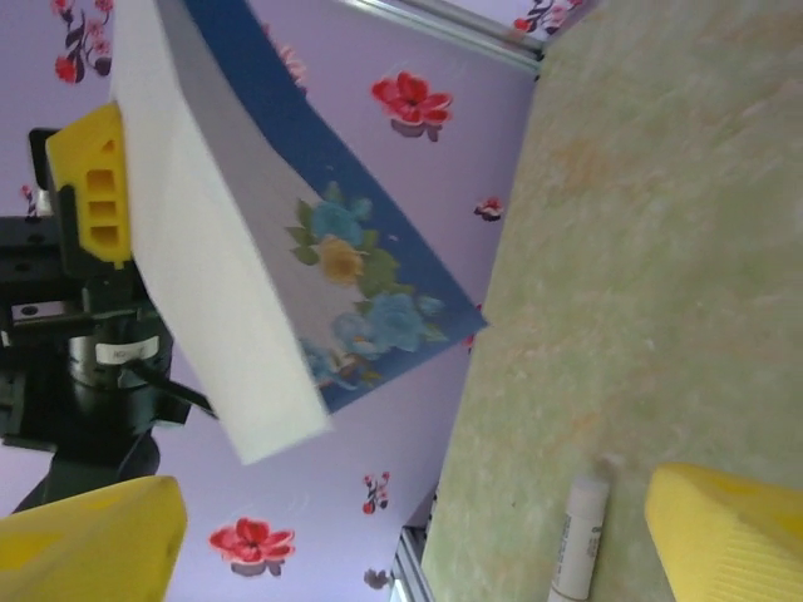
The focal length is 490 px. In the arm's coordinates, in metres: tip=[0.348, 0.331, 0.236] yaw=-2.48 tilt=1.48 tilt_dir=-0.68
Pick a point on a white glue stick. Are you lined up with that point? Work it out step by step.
White glue stick: at (590, 492)
Spot straight below the gripper: right of the image
Gap right in the image ~ -0.175 m
Gap up in the image ~ 0.132 m
Image right, in the arm's axes = (cos(yaw), sin(yaw)) = (cos(-2.48), sin(-2.48)) = (-0.789, -0.614)
Image up, in the arm's axes = (-sin(yaw), cos(yaw)) = (0.614, -0.789)
Move = gap right * image right + gap up * image up = -0.175 * (-0.789, -0.614) + 0.132 * (0.614, -0.789) = (0.219, 0.003) m
Goal = tip + move = (0.348, 0.331) + (0.219, 0.003) = (0.567, 0.334) m
Distance to move = sqrt(0.219**2 + 0.003**2) = 0.219 m
Lined up (within 0.02 m)? 0.219 >= 0.02, so no
